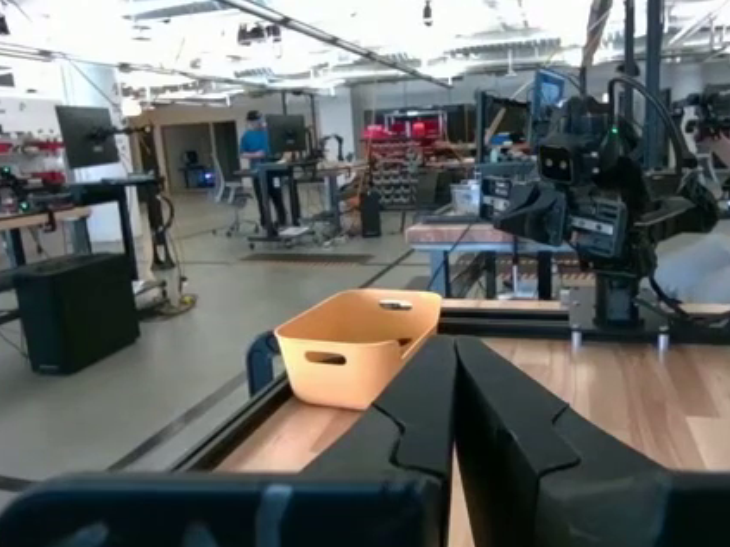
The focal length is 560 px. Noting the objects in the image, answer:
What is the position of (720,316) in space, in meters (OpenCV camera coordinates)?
(0.465, 0.056, 0.692)

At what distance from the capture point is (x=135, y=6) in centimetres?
503.5

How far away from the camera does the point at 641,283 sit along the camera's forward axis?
2.538 ft

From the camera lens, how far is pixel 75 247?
3794 millimetres

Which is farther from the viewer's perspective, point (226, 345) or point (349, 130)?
point (349, 130)

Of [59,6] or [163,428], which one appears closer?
[163,428]

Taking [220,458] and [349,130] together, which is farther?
[349,130]

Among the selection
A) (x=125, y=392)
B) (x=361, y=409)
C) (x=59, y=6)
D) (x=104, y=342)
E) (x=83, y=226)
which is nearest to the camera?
(x=361, y=409)

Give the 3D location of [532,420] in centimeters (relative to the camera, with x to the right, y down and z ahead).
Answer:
(2.1, 1.8, 6.9)

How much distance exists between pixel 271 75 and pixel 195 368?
3.478 meters

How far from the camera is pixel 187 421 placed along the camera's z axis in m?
2.473

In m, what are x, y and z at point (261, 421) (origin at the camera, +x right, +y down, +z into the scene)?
(-0.105, 0.152, 0.585)

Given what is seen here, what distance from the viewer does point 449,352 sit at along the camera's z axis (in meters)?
0.095

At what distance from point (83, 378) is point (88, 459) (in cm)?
90.9

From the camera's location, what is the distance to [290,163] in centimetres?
554.6

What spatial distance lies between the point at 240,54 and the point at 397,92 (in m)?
1.541

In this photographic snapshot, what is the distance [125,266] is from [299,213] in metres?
2.553

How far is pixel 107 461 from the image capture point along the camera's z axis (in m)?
2.209

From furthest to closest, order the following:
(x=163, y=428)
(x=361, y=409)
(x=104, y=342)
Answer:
(x=104, y=342) > (x=163, y=428) > (x=361, y=409)

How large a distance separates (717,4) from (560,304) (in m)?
4.922

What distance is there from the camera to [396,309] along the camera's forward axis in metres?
0.749

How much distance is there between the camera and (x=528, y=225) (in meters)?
0.647

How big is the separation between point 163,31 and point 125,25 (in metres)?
0.313
